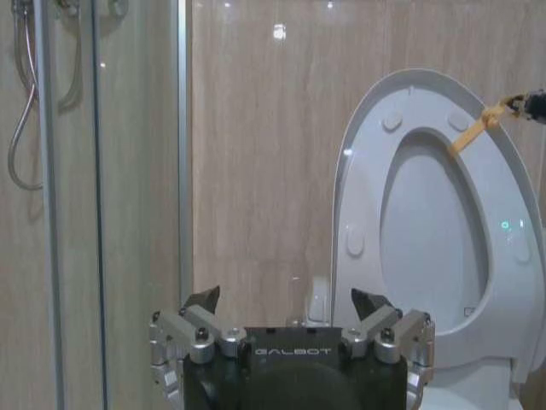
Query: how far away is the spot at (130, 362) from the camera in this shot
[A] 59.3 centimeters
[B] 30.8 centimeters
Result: A
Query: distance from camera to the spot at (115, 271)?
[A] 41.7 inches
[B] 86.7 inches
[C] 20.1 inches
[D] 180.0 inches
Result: C
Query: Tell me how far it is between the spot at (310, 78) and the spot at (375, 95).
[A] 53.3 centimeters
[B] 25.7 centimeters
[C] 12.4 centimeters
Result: B
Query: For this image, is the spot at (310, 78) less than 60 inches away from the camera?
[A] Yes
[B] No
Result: A
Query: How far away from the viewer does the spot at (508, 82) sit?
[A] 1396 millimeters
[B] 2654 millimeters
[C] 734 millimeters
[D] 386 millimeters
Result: C
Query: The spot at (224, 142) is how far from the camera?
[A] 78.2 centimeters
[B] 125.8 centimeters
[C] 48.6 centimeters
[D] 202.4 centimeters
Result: A
